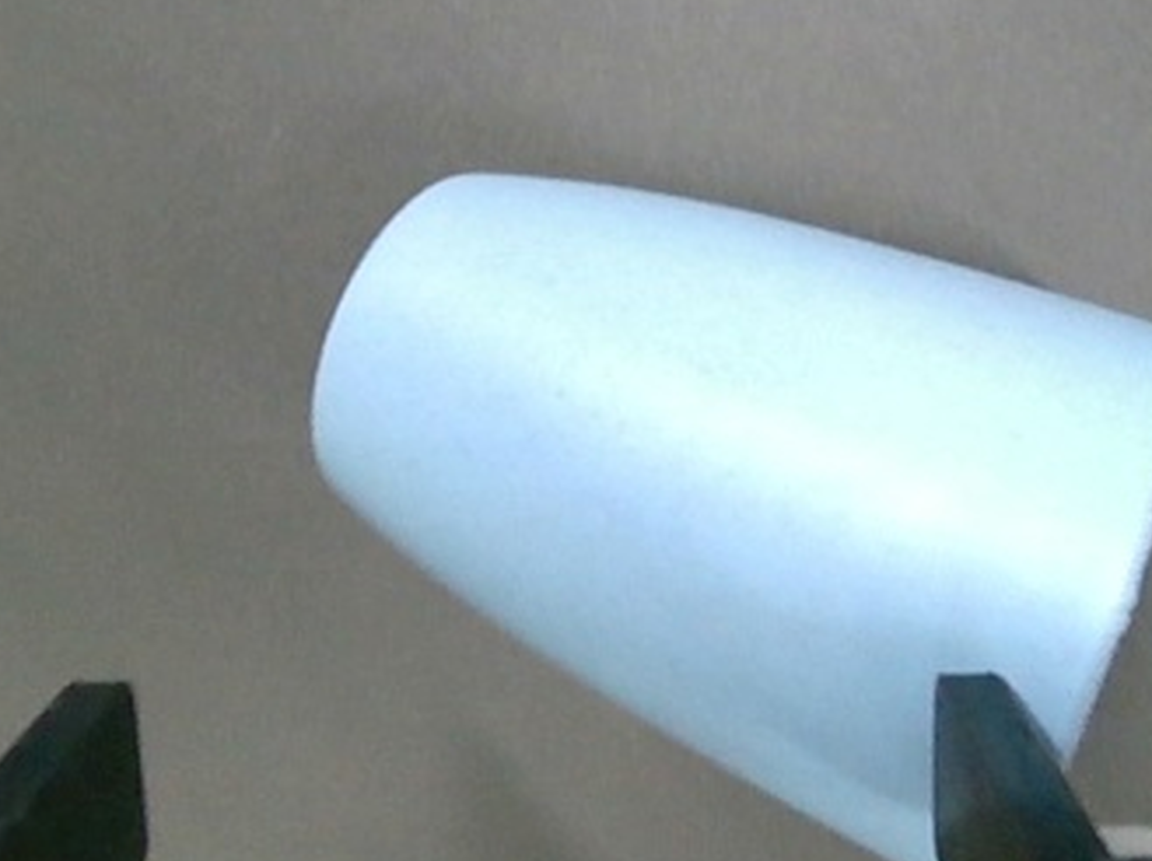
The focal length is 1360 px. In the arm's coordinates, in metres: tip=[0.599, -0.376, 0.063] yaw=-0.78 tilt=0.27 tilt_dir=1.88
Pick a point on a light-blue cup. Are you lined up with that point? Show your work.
Light-blue cup: at (775, 474)
Spot straight below the gripper: (664, 633)
Gap right in the picture ~ 0.028 m
Gap up in the picture ~ 0.035 m
Picture right, in the arm's axes = (cos(yaw), sin(yaw)) = (cos(-0.78), sin(-0.78)) = (0.711, -0.703)
Picture up, in the arm's axes = (-sin(yaw), cos(yaw)) = (0.703, 0.711)
Move = gap right * picture right + gap up * picture up = 0.028 * (0.711, -0.703) + 0.035 * (0.703, 0.711) = (0.045, 0.005) m
Target = tip + move = (0.599, -0.376) + (0.045, 0.005) = (0.644, -0.371) m
Distance to move = sqrt(0.045**2 + 0.005**2) = 0.045 m
Lined up (within 0.02 m)? 0.045 >= 0.02, so no
